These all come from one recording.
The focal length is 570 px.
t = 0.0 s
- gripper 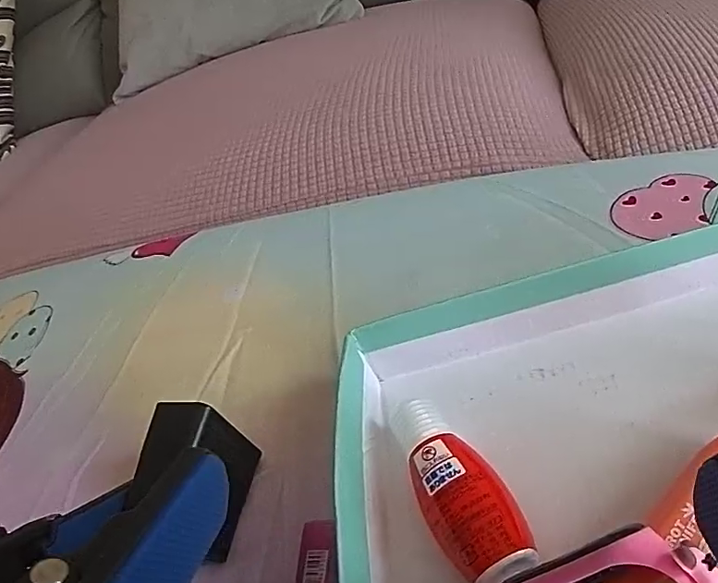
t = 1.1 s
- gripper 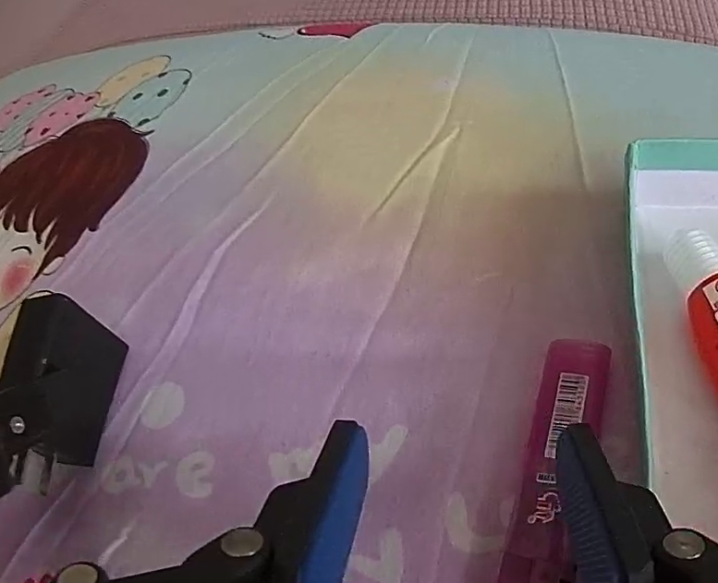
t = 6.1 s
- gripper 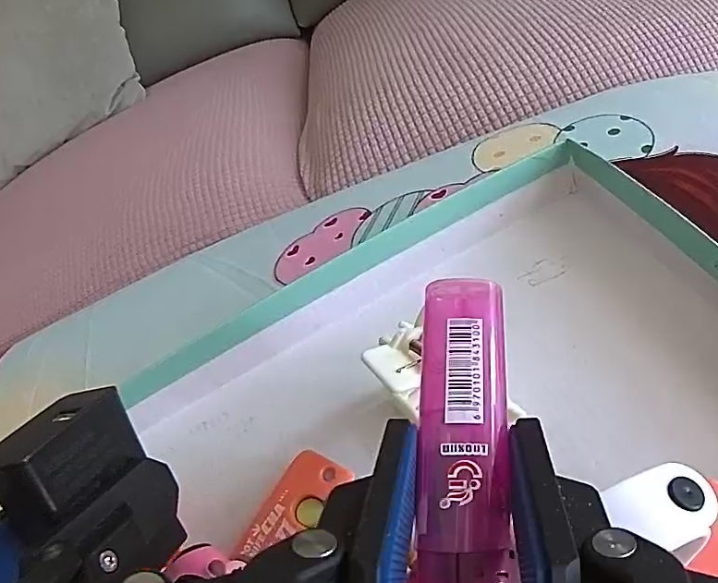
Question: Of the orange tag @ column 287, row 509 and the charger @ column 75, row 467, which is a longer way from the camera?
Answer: The orange tag

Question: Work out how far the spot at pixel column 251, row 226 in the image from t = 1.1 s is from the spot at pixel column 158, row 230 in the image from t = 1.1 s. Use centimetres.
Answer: About 5.0 cm

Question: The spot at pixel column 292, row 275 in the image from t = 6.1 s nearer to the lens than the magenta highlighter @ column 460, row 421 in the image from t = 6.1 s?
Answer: No

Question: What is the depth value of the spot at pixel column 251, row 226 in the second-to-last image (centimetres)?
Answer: About 23.3 cm

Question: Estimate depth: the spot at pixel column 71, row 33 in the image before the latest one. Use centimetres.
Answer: About 53.5 cm

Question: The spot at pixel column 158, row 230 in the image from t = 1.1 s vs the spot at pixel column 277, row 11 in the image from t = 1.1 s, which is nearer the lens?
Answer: The spot at pixel column 158, row 230 in the image from t = 1.1 s

